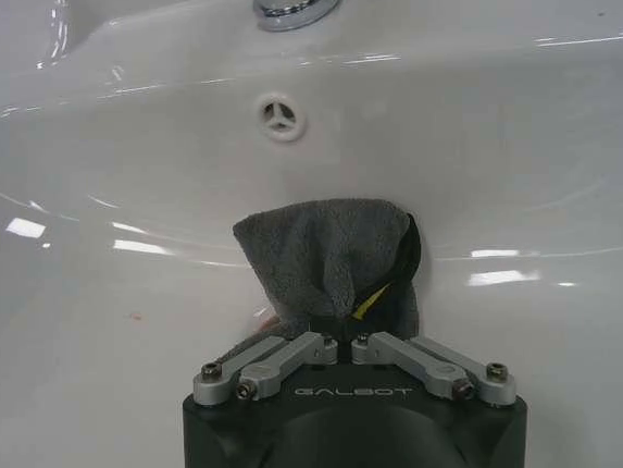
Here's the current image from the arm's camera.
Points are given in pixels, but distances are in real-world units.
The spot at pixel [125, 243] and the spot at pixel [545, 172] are 10.7 inches apart.
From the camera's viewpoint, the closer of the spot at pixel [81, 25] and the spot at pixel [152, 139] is the spot at pixel [152, 139].
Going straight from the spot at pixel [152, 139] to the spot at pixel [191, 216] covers 2.2 inches.
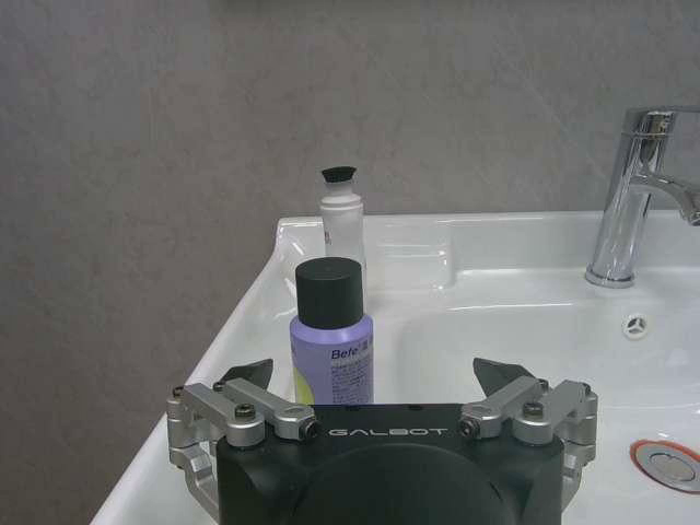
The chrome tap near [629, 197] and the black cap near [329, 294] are 16.1 inches apart.
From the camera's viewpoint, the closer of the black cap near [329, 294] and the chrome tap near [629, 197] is the black cap.
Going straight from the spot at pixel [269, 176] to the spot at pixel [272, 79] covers 4.5 inches.
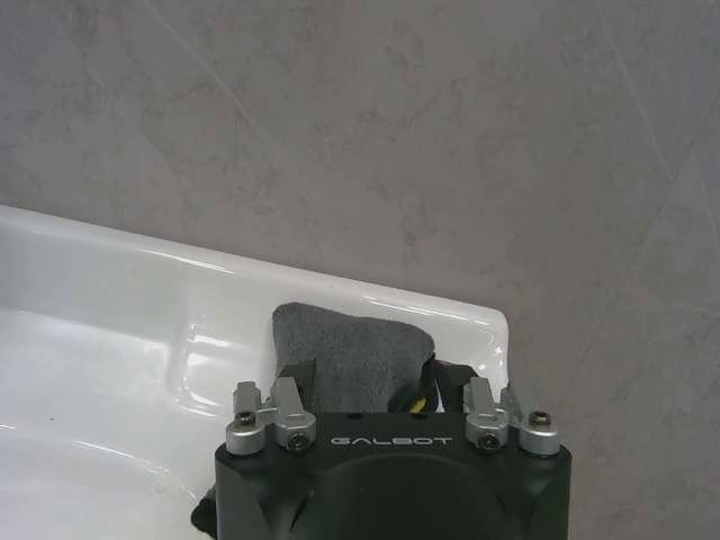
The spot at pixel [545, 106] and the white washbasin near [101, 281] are 11.7 inches apart.
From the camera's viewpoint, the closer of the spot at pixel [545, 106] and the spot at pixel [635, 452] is the spot at pixel [545, 106].
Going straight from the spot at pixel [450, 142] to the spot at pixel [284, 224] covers 4.7 inches.
